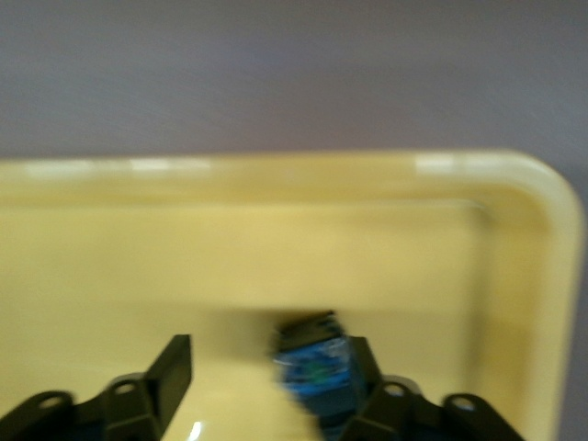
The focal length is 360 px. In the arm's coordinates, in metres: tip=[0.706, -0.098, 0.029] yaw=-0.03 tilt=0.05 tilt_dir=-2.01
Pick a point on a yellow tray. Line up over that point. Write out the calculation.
Yellow tray: pixel (442, 256)
Going straight down, the gripper lands at: (276, 329)
Gap right in the picture ≈ 0.087 m
Gap up in the picture ≈ 0.037 m
Picture right, in the arm's axes = (cos(yaw), sin(yaw)) = (cos(-0.03), sin(-0.03)) = (1.000, -0.030)
Picture up, in the arm's axes = (-sin(yaw), cos(yaw)) = (0.030, 1.000)
Move = gap right · picture right + gap up · picture up = 0.087 · (1.000, -0.030) + 0.037 · (0.030, 1.000) = (0.088, 0.034) m
New position = tip + move = (0.706, -0.098) + (0.088, 0.034) = (0.794, -0.064) m
Length of the move = √(0.088² + 0.034²) = 0.094 m
Lined up to begin with (within 0.02 m)? 0.094 ≥ 0.02, so no
